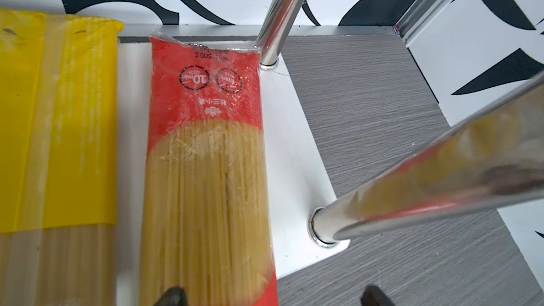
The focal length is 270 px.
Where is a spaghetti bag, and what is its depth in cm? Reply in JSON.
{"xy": [205, 225], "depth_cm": 16.2}
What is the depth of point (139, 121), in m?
0.207
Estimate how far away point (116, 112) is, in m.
0.189
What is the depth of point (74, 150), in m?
0.158
